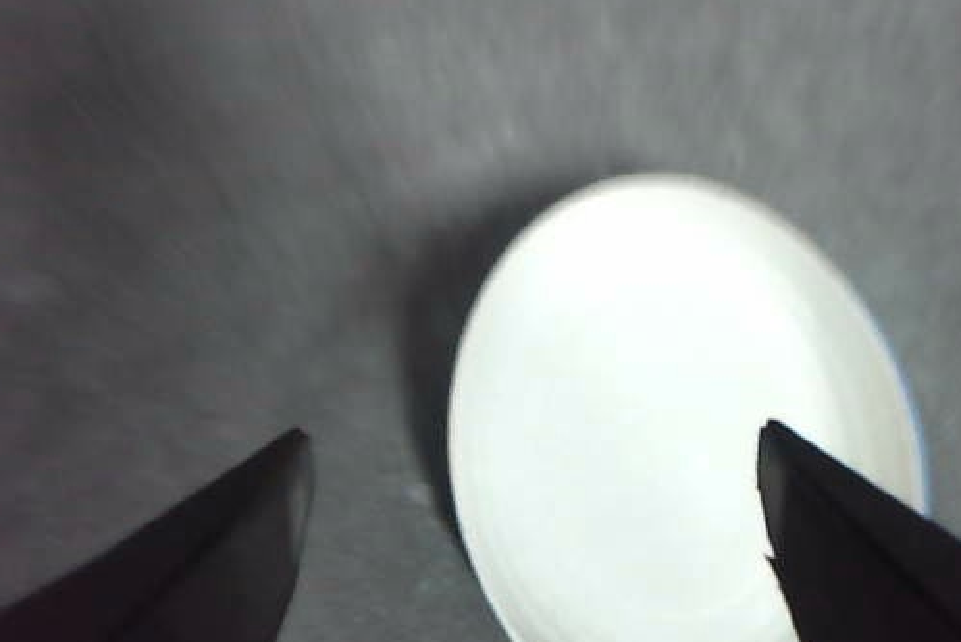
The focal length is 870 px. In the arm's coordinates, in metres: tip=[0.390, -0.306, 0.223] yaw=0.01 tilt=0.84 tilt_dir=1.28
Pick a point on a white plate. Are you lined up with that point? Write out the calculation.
White plate: pixel (678, 434)
Going straight down, the gripper lands at: (361, 567)
Error right in the image ≈ 0.119 m
Error up in the image ≈ 0.050 m
Image right, in the arm's axes = (cos(yaw), sin(yaw)) = (cos(0.01), sin(0.01)) = (1.000, 0.010)
Image up, in the arm's axes = (-sin(yaw), cos(yaw)) = (-0.010, 1.000)
Move = error right × image right + error up × image up = 0.119 × (1.000, 0.010) + 0.050 × (-0.010, 1.000) = (0.118, 0.051) m
Goal = tip + move = (0.390, -0.306) + (0.118, 0.051) = (0.508, -0.255) m
Distance to move = √(0.118² + 0.051²) = 0.129 m
Lined up (within 0.02 m)? 0.129 ≥ 0.02, so no
